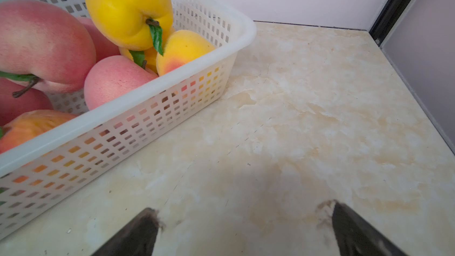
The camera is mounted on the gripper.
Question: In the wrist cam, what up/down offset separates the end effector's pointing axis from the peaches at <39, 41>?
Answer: 7.0cm up

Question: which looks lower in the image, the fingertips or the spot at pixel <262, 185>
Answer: the fingertips

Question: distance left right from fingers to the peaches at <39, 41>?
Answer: 17.9cm left

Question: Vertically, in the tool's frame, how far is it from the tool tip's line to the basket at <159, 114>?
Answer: 0.4cm up

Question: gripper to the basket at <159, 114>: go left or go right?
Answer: left

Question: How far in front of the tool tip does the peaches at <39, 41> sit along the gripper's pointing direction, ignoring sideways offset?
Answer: 10.2cm

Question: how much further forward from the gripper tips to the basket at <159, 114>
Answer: 10.4cm

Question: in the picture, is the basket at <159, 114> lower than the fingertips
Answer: no

